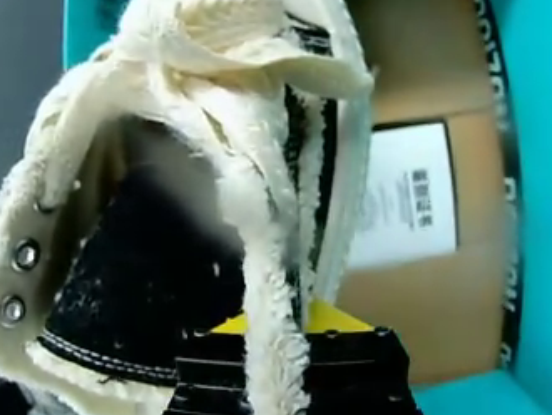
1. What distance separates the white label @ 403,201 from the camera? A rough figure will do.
27 cm
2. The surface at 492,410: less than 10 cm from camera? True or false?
false
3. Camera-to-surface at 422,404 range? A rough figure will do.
27 cm
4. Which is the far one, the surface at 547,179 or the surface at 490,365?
the surface at 490,365
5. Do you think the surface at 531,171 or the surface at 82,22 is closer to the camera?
the surface at 82,22
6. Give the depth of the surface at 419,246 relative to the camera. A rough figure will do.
27 cm
